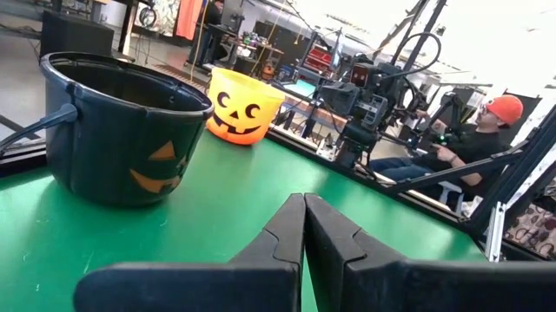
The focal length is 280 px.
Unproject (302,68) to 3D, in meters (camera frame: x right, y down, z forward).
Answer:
(0.259, -1.023, 3.176)

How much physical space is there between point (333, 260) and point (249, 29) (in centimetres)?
554.0

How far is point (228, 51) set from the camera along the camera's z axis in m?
5.170

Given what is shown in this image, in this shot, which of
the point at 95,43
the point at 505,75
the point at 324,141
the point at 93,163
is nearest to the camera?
the point at 93,163

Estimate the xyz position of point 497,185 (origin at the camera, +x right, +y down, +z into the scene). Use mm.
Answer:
(526, 65, 674)

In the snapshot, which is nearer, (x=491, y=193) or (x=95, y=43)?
(x=491, y=193)

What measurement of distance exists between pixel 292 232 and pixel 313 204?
23 mm

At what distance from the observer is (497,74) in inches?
179.90

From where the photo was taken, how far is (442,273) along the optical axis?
35 mm

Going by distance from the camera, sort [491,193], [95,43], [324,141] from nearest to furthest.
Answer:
1. [491,193]
2. [324,141]
3. [95,43]

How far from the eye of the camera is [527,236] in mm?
2591

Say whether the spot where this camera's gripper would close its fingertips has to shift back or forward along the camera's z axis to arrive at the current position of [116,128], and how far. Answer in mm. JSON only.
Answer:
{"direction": "forward", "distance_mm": 144}

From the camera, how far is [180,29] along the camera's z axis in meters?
5.047

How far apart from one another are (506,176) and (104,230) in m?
0.806

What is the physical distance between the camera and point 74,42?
9.265ft

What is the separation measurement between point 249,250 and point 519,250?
35.42 inches

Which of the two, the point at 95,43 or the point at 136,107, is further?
the point at 95,43

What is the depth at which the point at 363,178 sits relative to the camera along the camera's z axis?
29.03 inches

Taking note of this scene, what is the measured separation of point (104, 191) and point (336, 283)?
0.297m

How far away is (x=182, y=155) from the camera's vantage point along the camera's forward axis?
0.320m

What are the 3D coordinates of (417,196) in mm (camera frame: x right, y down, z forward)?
(377, 104, 767)

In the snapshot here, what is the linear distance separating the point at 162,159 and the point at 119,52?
4569mm

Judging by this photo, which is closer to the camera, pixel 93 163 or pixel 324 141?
pixel 93 163

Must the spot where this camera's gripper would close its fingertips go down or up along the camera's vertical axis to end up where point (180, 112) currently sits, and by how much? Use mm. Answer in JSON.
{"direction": "up", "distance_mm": 65}

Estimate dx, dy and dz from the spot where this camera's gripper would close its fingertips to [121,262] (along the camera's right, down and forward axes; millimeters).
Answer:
(-159, 79, 153)

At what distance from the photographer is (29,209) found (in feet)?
0.897

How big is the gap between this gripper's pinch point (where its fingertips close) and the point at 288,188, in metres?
0.437
